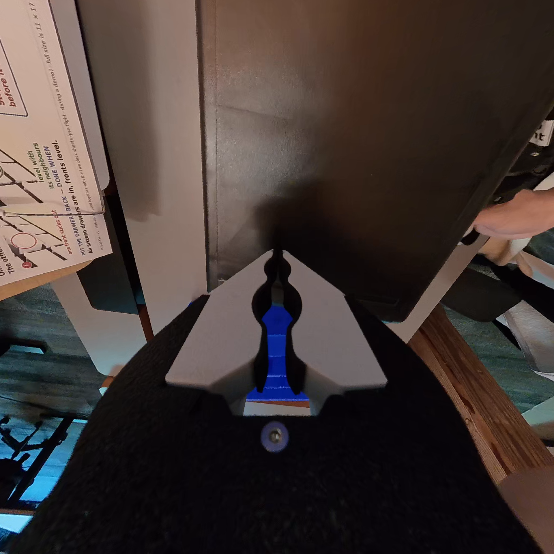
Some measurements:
Operator: How far does the camera sit from the spot at (362,117)? I need it in millimetres. Number only.
Robot: 108
Operator: Calculate the distance from the spot at (110,26) to the spot at (8,537). I need it in millimetres. Number only.
Robot: 5593
Operator: Need depth of the spot at (8,537) from the camera. I need it in millimetres. Number only.
Robot: 2986
Operator: the depth at the spot at (463,279)? I need it in millimetres. Number only.
Robot: 468
